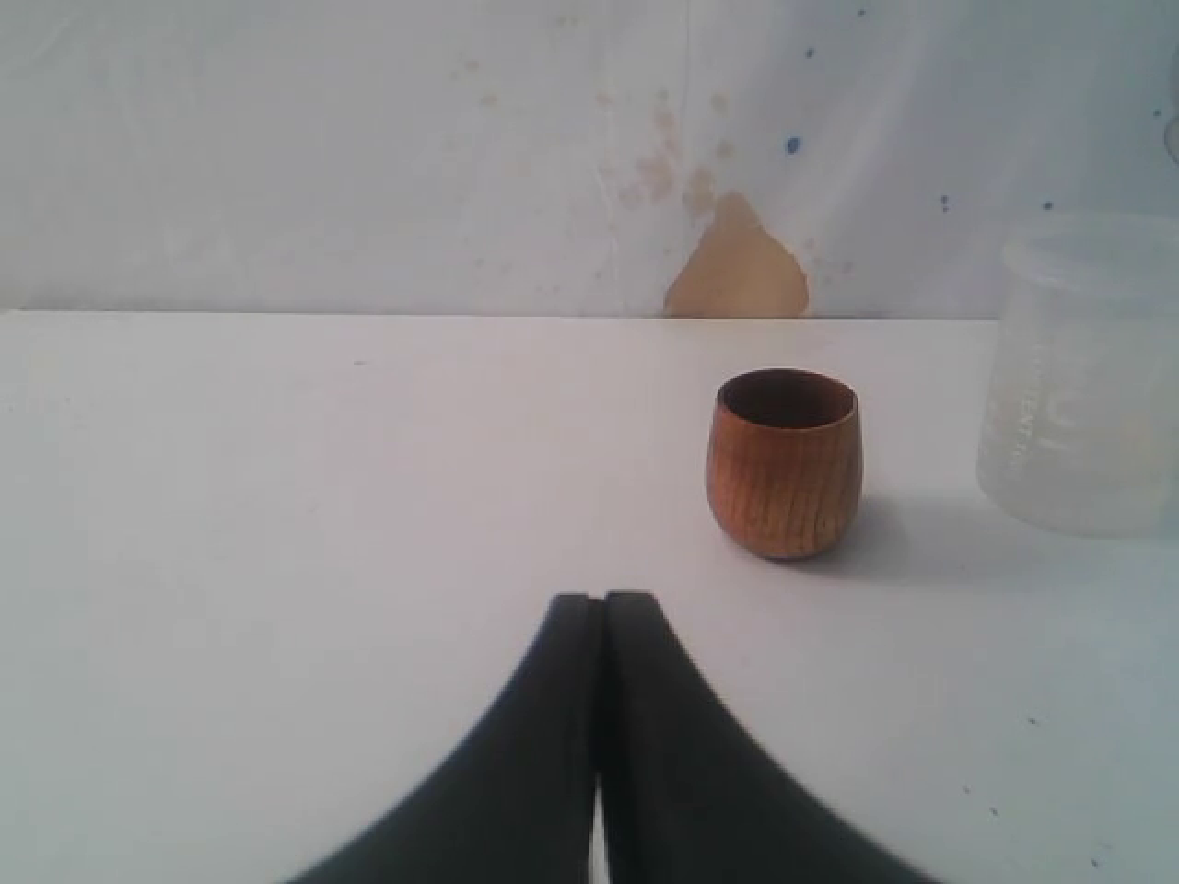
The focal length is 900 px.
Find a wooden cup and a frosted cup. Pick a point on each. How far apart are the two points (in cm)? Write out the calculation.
Wooden cup: at (785, 463), depth: about 41.4 cm
Frosted cup: at (1087, 376), depth: about 43.3 cm
Difference across the image: about 15.2 cm
Depth difference = 43.3 - 41.4 = 1.9 cm
Straight-line distance = sqrt(difference across the image^2 + depth difference^2) = sqrt(15.2^2 + 1.9^2) = 15.3 cm
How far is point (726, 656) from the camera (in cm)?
39.3
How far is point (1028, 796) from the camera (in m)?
0.33
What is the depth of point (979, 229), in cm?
67.9
